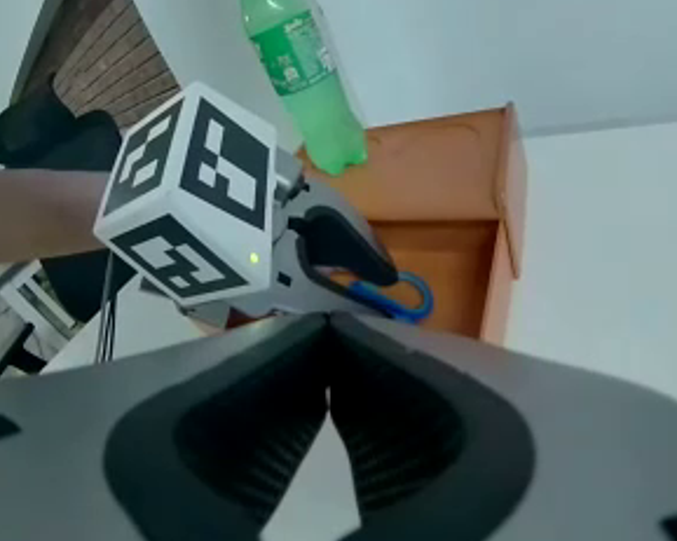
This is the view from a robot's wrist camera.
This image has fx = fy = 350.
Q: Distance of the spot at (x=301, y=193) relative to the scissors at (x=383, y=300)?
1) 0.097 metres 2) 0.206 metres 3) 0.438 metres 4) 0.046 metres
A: 1
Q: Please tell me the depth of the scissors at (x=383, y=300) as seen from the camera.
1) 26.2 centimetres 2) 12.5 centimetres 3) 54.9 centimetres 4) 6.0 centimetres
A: 1
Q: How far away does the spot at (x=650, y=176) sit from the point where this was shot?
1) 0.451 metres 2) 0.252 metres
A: 2
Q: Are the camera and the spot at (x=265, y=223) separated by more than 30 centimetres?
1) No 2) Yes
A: 1
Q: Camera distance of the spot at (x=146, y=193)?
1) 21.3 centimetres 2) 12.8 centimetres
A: 2
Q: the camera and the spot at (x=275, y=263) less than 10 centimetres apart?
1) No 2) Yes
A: 1
